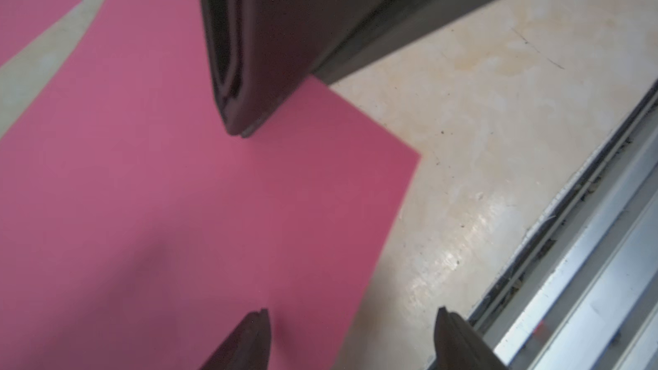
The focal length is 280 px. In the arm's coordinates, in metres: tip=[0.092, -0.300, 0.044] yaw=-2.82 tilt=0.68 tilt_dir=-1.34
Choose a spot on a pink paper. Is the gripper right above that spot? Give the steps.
Pink paper: pixel (128, 226)
Going straight down, the gripper lands at: (336, 291)
Gap right in the picture ≈ -0.095 m
Gap up in the picture ≈ 0.028 m
Picture right, in the arm's axes = (cos(yaw), sin(yaw)) = (cos(-2.82), sin(-2.82)) = (-0.949, -0.316)
Picture up, in the arm's axes = (-sin(yaw), cos(yaw)) = (0.316, -0.949)
Move = gap right × picture right + gap up × picture up = -0.095 × (-0.949, -0.316) + 0.028 × (0.316, -0.949) = (0.099, 0.003) m
New position = tip + move = (0.092, -0.300) + (0.099, 0.003) = (0.191, -0.297) m
Distance to move = √(0.099² + 0.003²) = 0.099 m
Lined up (within 0.02 m)? 0.099 ≥ 0.02, so no
